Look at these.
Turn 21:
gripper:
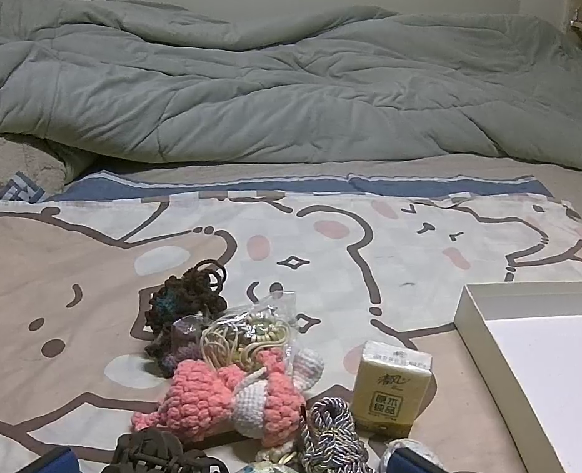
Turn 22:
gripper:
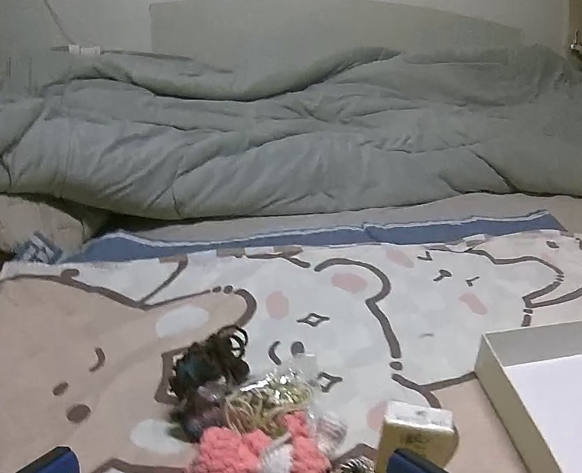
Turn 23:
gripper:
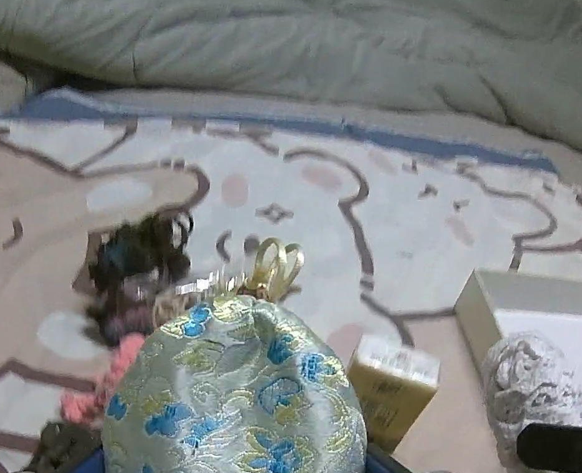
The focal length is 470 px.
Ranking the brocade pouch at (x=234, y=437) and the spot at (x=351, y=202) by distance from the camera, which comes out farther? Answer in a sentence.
Seen from the camera, of the brocade pouch at (x=234, y=437) and the spot at (x=351, y=202) the further one is the spot at (x=351, y=202).
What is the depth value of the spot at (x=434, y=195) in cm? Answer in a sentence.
The camera sees the spot at (x=434, y=195) at a depth of 56.6 cm.
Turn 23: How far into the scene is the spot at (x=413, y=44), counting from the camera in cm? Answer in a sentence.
Seen from the camera, the spot at (x=413, y=44) lies at a depth of 80.0 cm.
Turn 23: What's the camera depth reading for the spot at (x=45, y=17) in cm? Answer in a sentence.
The estimated depth of the spot at (x=45, y=17) from the camera is 54.1 cm.
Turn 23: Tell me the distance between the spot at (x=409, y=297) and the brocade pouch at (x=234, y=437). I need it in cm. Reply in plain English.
Straight-line distance, the spot at (x=409, y=297) to the brocade pouch at (x=234, y=437): 32.4 cm.
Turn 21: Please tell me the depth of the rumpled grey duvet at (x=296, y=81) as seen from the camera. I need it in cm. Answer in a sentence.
The rumpled grey duvet at (x=296, y=81) sits 93.5 cm from the camera.
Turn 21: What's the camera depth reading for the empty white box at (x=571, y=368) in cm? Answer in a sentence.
In camera coordinates, the empty white box at (x=571, y=368) has a depth of 42.8 cm.
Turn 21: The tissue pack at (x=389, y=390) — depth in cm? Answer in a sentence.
The depth of the tissue pack at (x=389, y=390) is 32.8 cm.
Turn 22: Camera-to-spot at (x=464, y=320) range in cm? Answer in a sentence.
The spot at (x=464, y=320) lies at roughly 55.1 cm from the camera.
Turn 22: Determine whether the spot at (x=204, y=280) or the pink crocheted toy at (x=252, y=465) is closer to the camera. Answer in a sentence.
Looking at the spot at (x=204, y=280) and the pink crocheted toy at (x=252, y=465), what sits nearer the lens is the pink crocheted toy at (x=252, y=465).
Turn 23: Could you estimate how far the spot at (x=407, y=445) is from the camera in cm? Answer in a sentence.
The camera is separated from the spot at (x=407, y=445) by 29.7 cm.
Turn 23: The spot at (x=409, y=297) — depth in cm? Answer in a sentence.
Looking through the camera, the spot at (x=409, y=297) is about 41.8 cm away.
